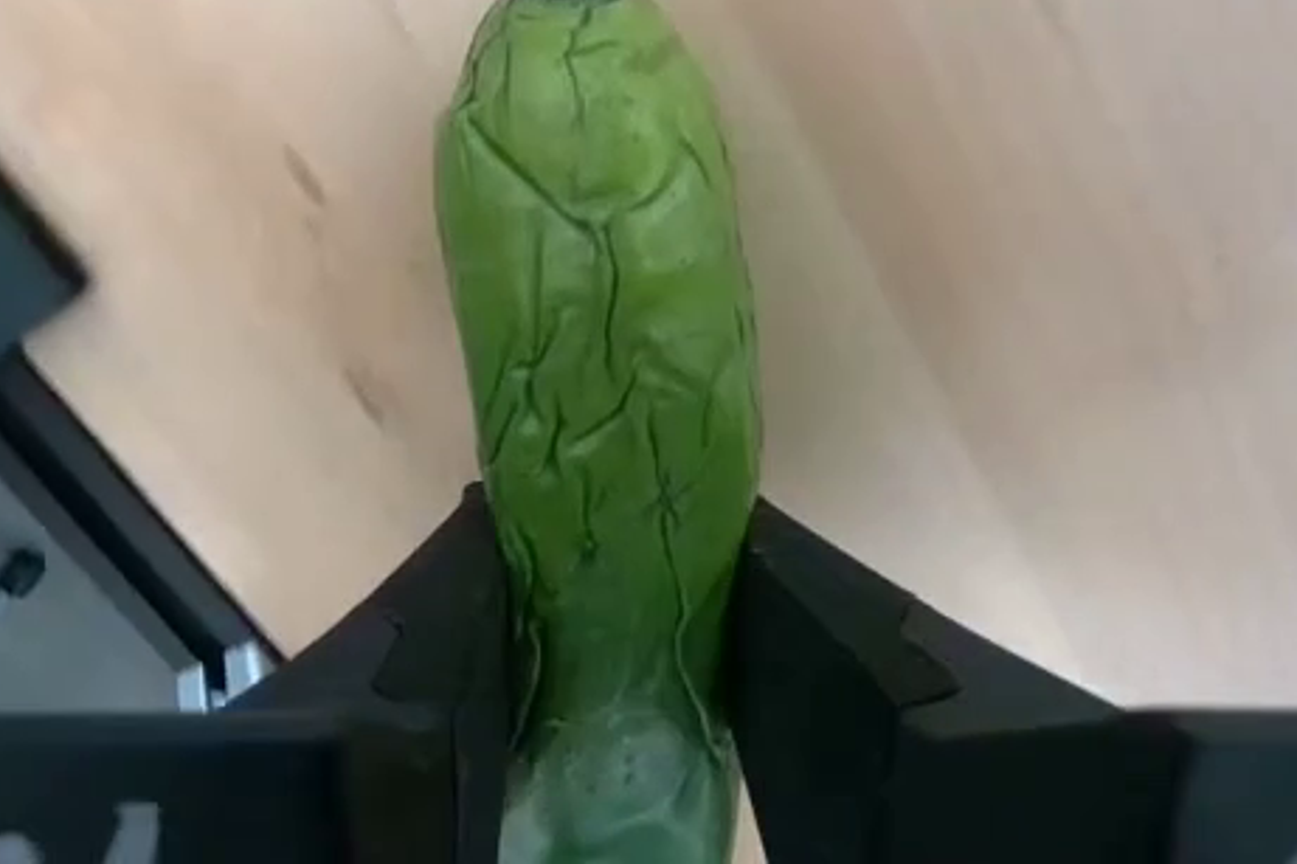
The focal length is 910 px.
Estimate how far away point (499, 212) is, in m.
0.080
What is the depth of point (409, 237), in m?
0.110
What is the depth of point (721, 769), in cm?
9.5
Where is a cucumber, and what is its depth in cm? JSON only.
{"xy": [580, 159], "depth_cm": 7.7}
